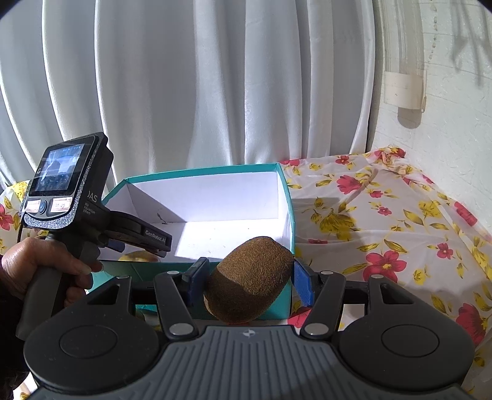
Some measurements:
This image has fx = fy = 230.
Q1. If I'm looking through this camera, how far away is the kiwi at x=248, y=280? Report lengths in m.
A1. 0.116

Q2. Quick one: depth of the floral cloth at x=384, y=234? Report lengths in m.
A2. 0.348

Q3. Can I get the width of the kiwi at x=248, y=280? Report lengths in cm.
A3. 3.7

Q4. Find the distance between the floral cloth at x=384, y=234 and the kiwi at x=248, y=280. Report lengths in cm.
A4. 33.0

